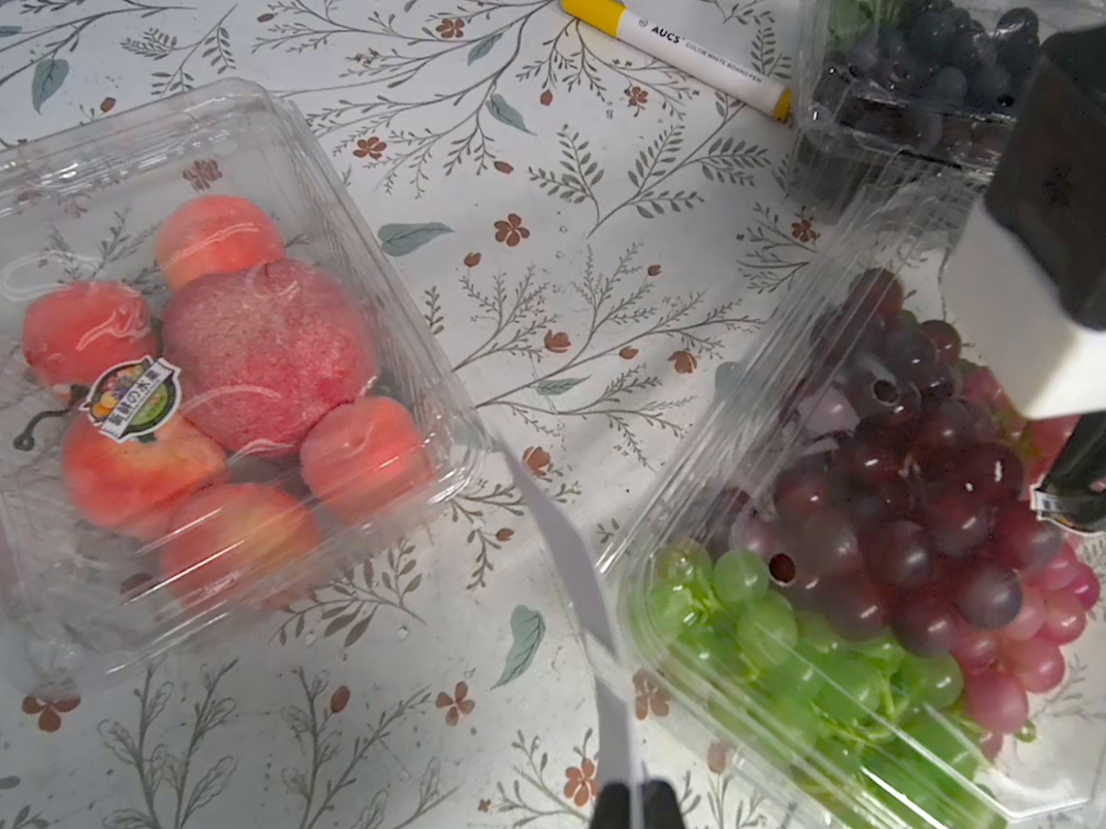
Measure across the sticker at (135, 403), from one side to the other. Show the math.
Physical size ≈ 2.1 cm
Edge pixels: (125, 364), (145, 436)
Size in pixels = √((145 − 125)² + (436 − 364)²) = 75 px
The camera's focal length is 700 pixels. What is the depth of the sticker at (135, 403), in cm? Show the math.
Depth = focal length × physical size / size in pixels = 700 × 2.1 / 75 = 19.6 cm
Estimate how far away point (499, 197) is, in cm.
33.1
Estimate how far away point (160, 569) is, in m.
0.21
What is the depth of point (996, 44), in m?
0.32
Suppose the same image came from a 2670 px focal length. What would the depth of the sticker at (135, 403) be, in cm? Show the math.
Depth = focal length × physical size / size in pixels = 2670 × 2.1 / 75 = 74.8 cm
